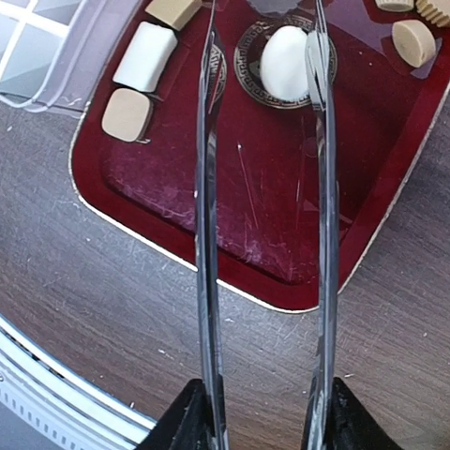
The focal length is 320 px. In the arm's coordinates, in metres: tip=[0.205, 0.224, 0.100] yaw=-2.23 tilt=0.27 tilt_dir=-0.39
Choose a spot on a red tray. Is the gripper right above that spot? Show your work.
Red tray: pixel (388, 103)
Where the gripper would land: (275, 307)
Gap right in the image ≈ 0.064 m
Gap up in the image ≈ 0.107 m
Image right, in the arm's axes = (cos(yaw), sin(yaw)) = (cos(-2.23), sin(-2.23)) = (-0.612, -0.790)
Image up, in the arm's axes = (-sin(yaw), cos(yaw)) = (0.790, -0.612)
Move = gap right · image right + gap up · image up = 0.064 · (-0.612, -0.790) + 0.107 · (0.790, -0.612) = (0.045, -0.116) m
New position = tip + move = (0.205, 0.224) + (0.045, -0.116) = (0.250, 0.108) m
Distance to move = √(0.045² + (-0.116)²) = 0.124 m
Lined up (within 0.02 m)? 0.124 ≥ 0.02, so no
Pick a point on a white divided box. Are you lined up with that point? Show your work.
White divided box: pixel (17, 46)
Where the gripper would land: (275, 307)
Gap right in the image ≈ -0.129 m
Gap up in the image ≈ 0.145 m
Image right, in the arm's axes = (cos(yaw), sin(yaw)) = (cos(-2.23), sin(-2.23)) = (-0.612, -0.790)
Image up, in the arm's axes = (-sin(yaw), cos(yaw)) = (0.790, -0.612)
Move = gap right · image right + gap up · image up = -0.129 · (-0.612, -0.790) + 0.145 · (0.790, -0.612) = (0.193, 0.013) m
New position = tip + move = (0.205, 0.224) + (0.193, 0.013) = (0.398, 0.237) m
Distance to move = √(0.193² + 0.013²) = 0.193 m
Lined up (within 0.02 m)? 0.193 ≥ 0.02, so no
